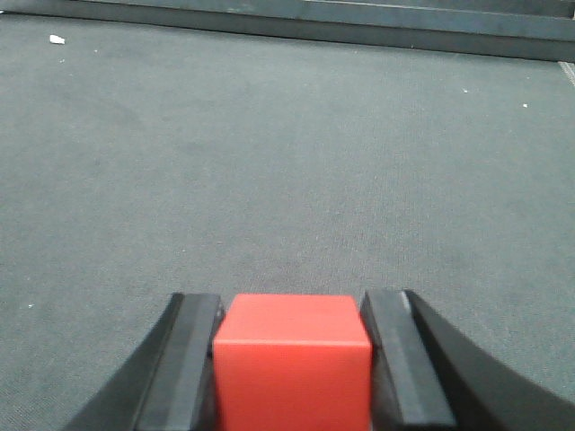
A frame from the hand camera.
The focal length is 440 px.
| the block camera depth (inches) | 3.8 |
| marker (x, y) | No marker visible. |
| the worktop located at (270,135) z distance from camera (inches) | 25.4 |
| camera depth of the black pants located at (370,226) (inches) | No black pants visible. |
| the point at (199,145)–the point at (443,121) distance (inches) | 14.3 |
